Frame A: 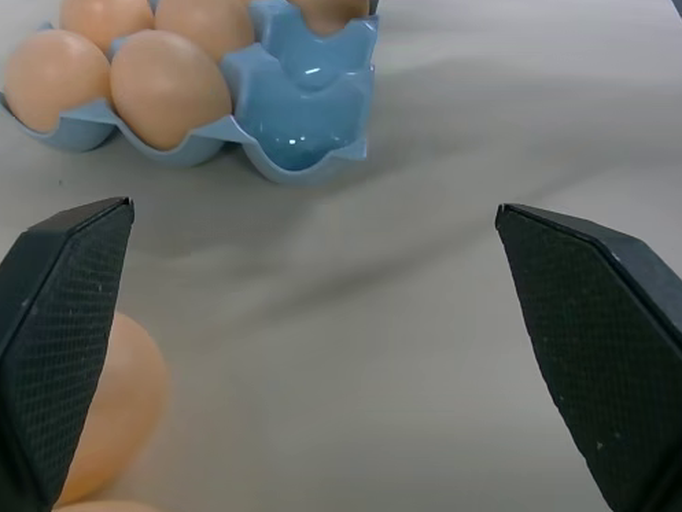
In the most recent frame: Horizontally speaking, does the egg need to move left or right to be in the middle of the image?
right
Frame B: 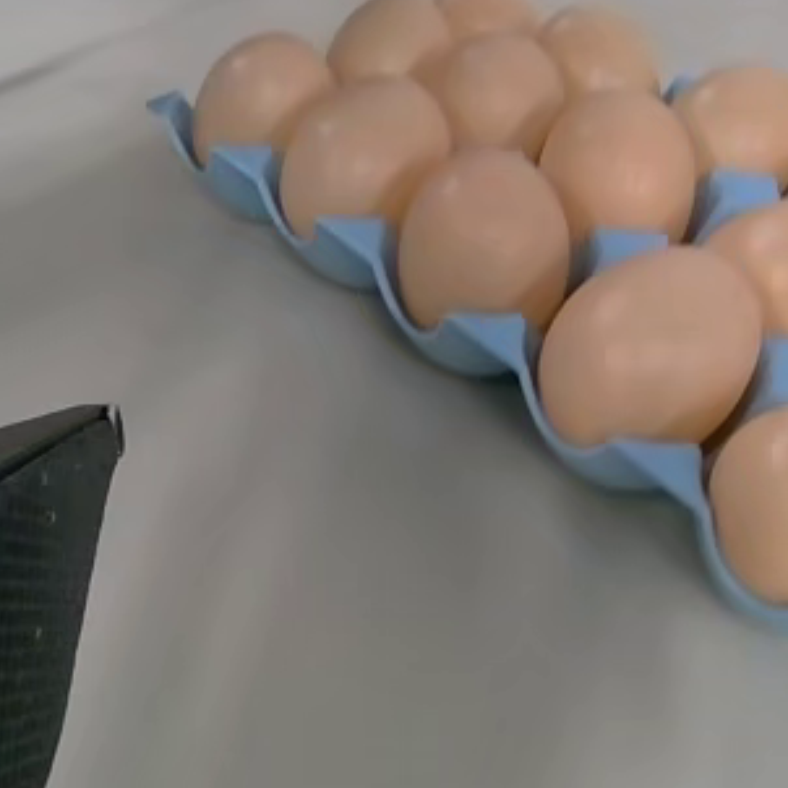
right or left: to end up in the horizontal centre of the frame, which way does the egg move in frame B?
left
